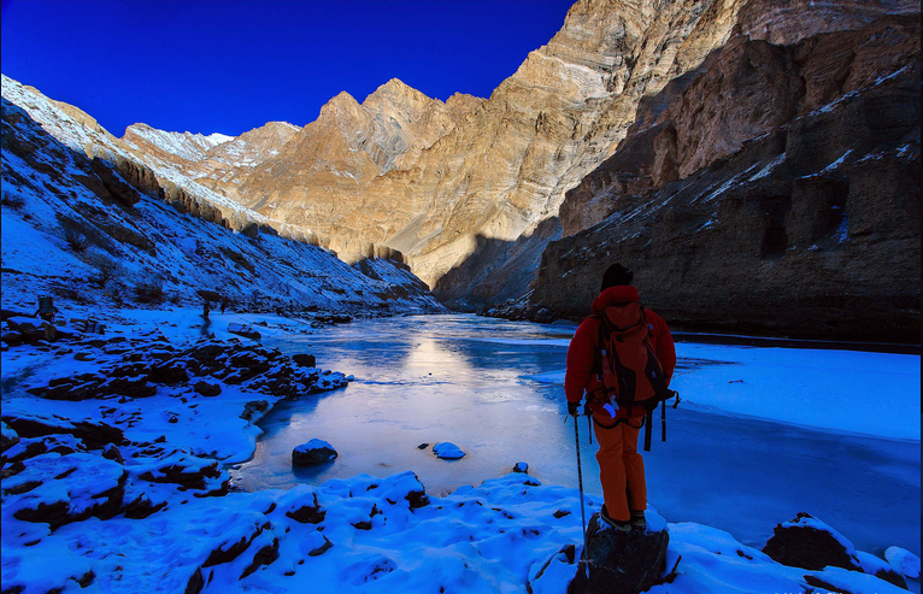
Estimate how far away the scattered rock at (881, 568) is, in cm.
279.7
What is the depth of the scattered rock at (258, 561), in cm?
262.7
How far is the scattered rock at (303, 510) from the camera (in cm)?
318.8
